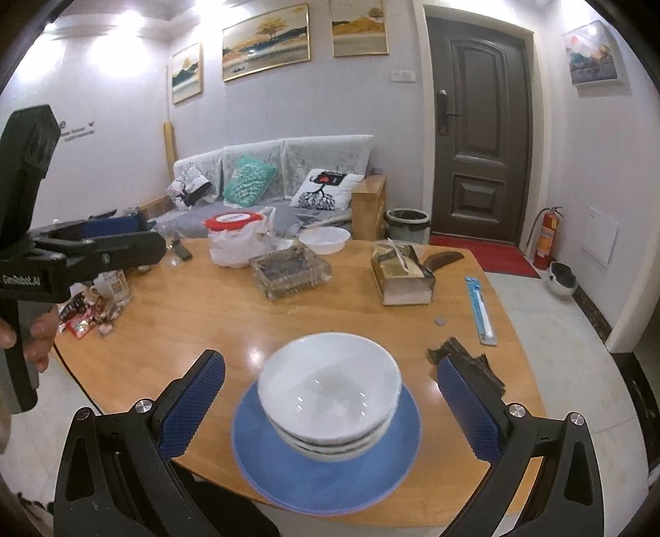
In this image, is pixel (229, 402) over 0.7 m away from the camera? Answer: no
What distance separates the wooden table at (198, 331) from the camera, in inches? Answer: The camera is separated from the wooden table at (198, 331) by 17.2 in.
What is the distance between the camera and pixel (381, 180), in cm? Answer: The range from the camera to pixel (381, 180) is 144.6 cm.
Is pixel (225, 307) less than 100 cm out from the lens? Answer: yes
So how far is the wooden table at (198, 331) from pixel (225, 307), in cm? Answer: The wooden table at (198, 331) and pixel (225, 307) are 8.3 cm apart.
